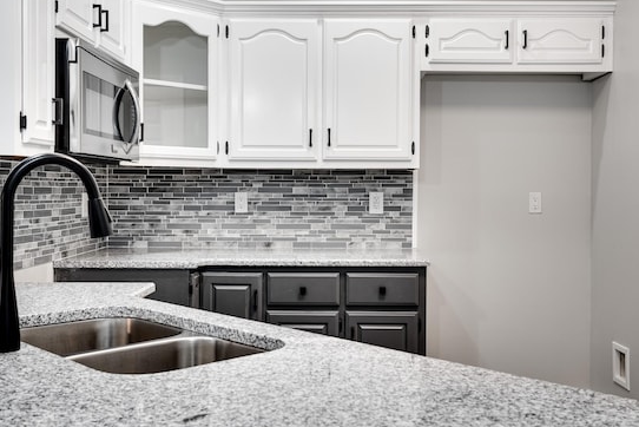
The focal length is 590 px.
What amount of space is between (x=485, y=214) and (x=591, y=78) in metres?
0.93

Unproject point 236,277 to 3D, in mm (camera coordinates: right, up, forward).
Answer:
(-377, -291, 2699)

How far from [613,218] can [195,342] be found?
2426 millimetres

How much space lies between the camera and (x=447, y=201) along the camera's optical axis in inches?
129

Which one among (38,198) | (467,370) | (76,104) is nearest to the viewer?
(467,370)

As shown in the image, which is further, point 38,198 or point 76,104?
point 38,198

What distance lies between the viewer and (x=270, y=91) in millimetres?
2955

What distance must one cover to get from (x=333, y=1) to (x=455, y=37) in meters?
0.65

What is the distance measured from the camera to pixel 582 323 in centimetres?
327

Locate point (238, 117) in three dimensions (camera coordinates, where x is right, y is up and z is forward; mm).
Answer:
(-405, 483, 2963)

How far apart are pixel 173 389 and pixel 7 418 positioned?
21 centimetres

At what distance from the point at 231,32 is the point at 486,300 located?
6.52 ft

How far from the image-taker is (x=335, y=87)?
9.64 feet

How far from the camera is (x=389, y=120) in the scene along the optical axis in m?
2.93

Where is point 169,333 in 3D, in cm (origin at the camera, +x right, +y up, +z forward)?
(-36, -29, 143)

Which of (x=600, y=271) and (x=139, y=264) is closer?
(x=139, y=264)

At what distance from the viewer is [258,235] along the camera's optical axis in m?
3.31

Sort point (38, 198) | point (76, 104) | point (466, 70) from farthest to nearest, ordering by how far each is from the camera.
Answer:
point (466, 70), point (38, 198), point (76, 104)

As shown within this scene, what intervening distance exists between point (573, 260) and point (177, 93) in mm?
2309

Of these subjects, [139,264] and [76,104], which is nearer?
[76,104]

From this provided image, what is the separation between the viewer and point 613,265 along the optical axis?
2985 mm

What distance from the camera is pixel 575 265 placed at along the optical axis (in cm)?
327

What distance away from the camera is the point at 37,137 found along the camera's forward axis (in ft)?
6.12
